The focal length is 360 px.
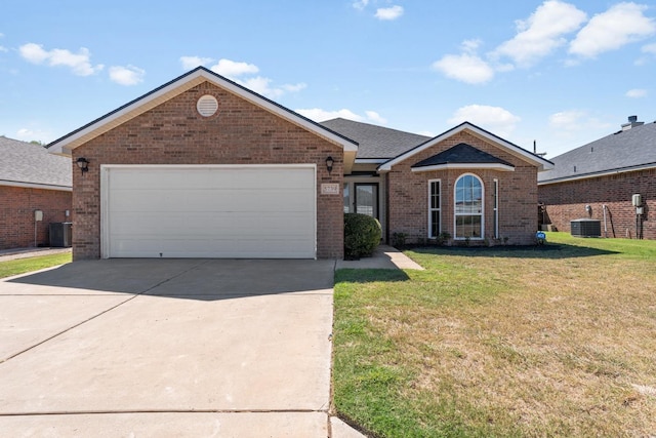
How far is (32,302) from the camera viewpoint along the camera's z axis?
5.37 metres

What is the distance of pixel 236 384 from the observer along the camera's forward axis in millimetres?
2865

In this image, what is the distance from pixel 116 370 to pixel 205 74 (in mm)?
7692

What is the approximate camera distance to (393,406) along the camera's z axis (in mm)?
2451

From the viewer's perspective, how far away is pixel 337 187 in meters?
9.14

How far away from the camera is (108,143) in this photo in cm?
930

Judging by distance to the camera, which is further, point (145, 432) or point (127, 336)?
point (127, 336)

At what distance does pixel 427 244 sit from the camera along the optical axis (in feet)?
41.7

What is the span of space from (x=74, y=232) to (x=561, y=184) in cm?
2237

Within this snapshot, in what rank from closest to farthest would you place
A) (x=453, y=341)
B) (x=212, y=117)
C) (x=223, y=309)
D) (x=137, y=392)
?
1. (x=137, y=392)
2. (x=453, y=341)
3. (x=223, y=309)
4. (x=212, y=117)

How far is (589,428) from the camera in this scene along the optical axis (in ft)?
7.33

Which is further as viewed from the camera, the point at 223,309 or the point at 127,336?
the point at 223,309

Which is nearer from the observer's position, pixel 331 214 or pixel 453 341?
pixel 453 341

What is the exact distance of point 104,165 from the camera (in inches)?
366

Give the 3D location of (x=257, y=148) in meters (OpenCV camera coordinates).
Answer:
(-1.81, -1.83, 9.20)

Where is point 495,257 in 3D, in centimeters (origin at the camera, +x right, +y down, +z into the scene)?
(456, 106, 970)

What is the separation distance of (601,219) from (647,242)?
11.9 feet

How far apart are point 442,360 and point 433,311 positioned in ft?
4.90

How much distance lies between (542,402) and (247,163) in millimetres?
8076

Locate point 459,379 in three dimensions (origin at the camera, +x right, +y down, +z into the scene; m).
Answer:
(1.06, 1.28, 2.86)

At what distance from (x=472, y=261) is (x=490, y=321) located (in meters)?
5.16

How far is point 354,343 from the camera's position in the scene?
356cm

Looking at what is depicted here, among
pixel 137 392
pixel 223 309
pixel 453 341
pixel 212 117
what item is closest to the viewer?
pixel 137 392
